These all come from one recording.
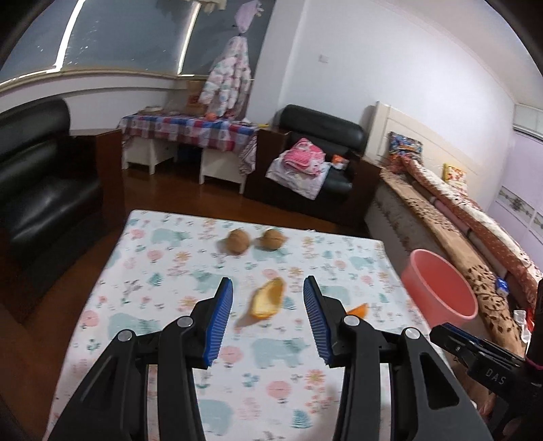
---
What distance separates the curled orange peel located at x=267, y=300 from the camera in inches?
roughly 10.0 in
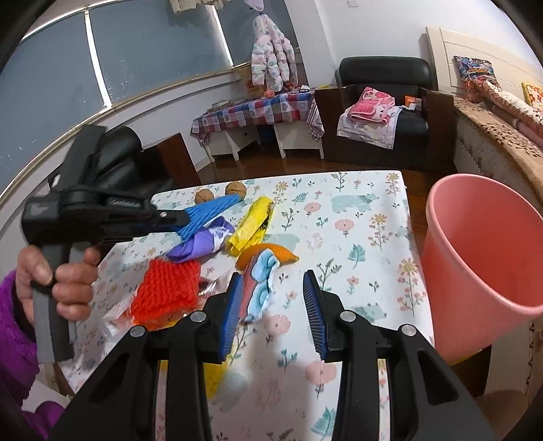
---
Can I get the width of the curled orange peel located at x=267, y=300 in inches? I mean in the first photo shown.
roughly 1.5 in
